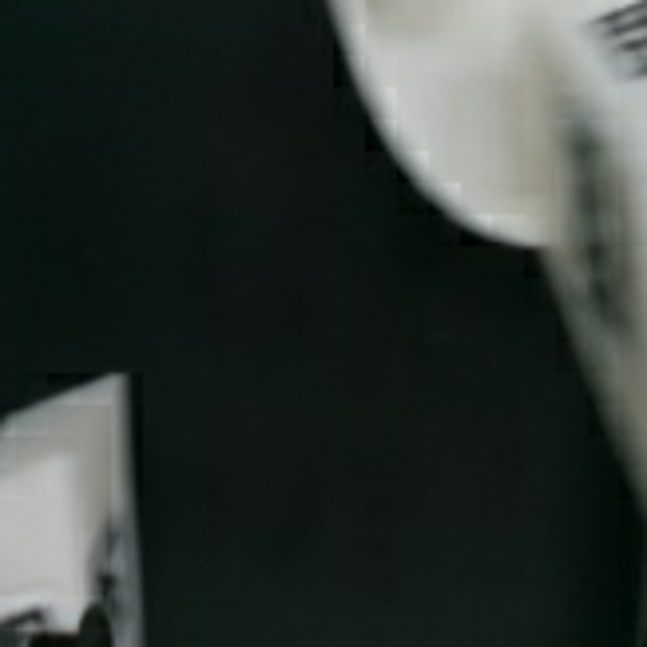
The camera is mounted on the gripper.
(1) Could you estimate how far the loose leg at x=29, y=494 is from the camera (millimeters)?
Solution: 159 millimeters.
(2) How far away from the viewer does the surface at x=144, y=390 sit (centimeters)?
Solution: 19.1 centimeters.
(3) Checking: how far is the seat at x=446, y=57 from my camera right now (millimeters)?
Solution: 161 millimeters.
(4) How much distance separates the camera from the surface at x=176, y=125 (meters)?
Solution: 0.178 meters.
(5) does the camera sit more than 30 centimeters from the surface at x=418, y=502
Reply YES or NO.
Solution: NO.
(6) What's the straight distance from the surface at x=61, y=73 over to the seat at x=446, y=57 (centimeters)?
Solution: 10.6 centimeters.
